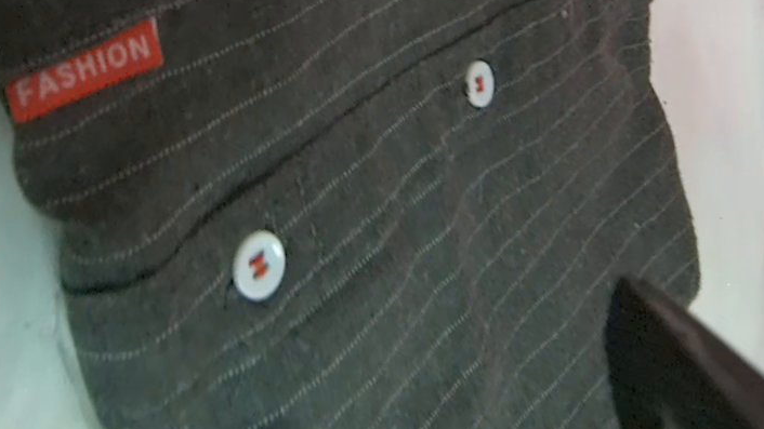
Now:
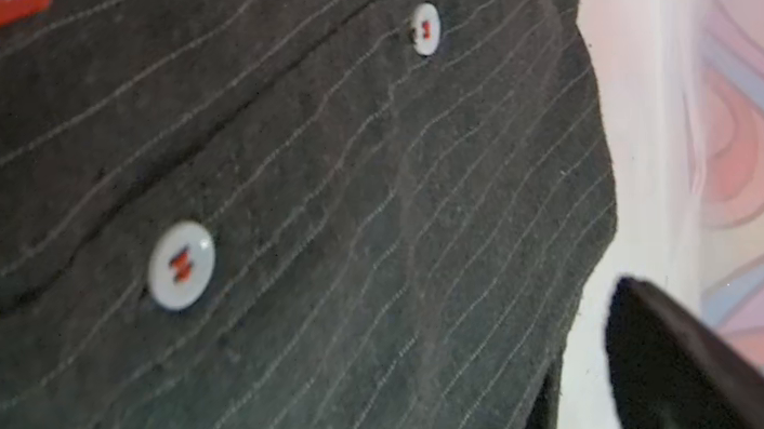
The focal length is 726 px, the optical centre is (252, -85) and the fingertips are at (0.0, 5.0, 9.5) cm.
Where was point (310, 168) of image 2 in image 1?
[366, 196]
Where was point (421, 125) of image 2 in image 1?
[479, 170]
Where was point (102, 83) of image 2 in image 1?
[197, 119]
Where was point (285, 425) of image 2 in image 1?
[351, 413]
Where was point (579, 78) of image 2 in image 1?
[653, 134]
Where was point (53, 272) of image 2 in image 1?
[164, 258]
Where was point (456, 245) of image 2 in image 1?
[521, 285]
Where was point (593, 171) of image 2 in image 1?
[671, 226]
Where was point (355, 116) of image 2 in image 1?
[408, 156]
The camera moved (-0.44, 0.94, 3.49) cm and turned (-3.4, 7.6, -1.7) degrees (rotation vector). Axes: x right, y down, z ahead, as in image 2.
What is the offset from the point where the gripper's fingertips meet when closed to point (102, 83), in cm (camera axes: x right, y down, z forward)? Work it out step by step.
Same point in image 1: (197, 119)
Lens distortion: small
Without the rotation = (197, 119) rotated by (3.4, -7.6, 1.7) degrees = (95, 74)
Parallax in y = 74 − 83 = -9 px, too small to triangulate
Depth by eye ≈ 10.9 cm
Right of the camera = (x − centre x) × depth / focal length = (102 − 252) × 10.9 / 726 = -2.3 cm
Down from the camera = (y − centre y) × depth / focal length = (83 − (-85)) × 10.9 / 726 = 2.5 cm
Offset = (right, down, depth) − fingertips = (-2.3, 2.5, 10.9) − (0.0, 5.0, 9.5) = (-2.3, -2.5, 1.4) cm
Between the fingers? no
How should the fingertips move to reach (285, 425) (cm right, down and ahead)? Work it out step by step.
Same point in image 1: (351, 413)
Lens distortion: small, but non-square pixels can throw off triangulation
Depth by eye ≈ 14.3 cm
Right of the camera ≈ 0.6 cm
Down from the camera ≈ 9.4 cm
Offset = (right, down, depth) − fingertips = (0.6, 9.4, 14.3) − (0.0, 5.0, 9.5) = (0.6, 4.4, 4.8) cm
Between the fingers? no
